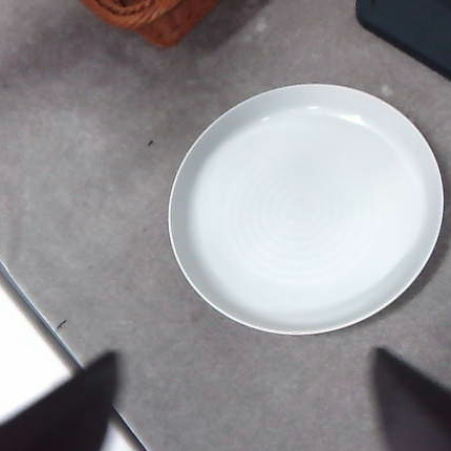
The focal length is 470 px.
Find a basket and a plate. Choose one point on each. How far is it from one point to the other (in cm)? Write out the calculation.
Basket: pixel (163, 21), depth ≈ 37.7 cm
Plate: pixel (306, 203), depth ≈ 33.5 cm
Difference across the image ≈ 18.4 cm
Depth difference = 37.7 - 33.5 = 4.2 cm
Total distance = √(difference across the image² + depth difference²) = √(18.4² + 4.2²) = 18.9 cm
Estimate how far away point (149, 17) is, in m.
0.356
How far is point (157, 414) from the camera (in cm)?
31.1
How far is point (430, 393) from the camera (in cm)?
9.5
